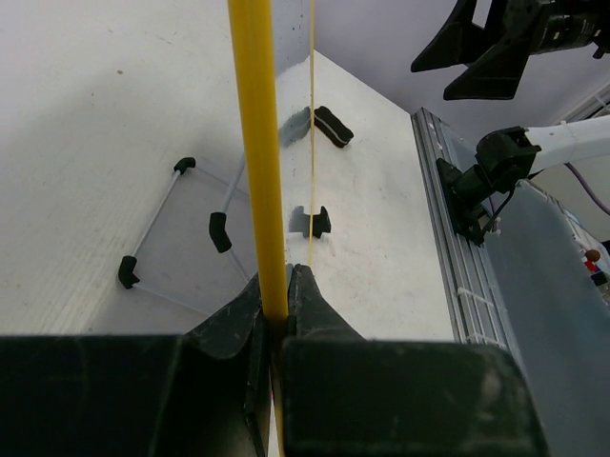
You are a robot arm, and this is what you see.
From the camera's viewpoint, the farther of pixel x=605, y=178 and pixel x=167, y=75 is pixel x=605, y=178.
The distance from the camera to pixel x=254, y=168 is 0.07 m.
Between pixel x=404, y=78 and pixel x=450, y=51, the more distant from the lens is pixel x=404, y=78.
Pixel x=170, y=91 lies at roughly 0.44 m from the camera.
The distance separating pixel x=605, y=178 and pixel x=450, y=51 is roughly 2.49 m.
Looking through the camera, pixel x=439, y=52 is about 0.48 m away.
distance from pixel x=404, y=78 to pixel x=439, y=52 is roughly 0.38 m
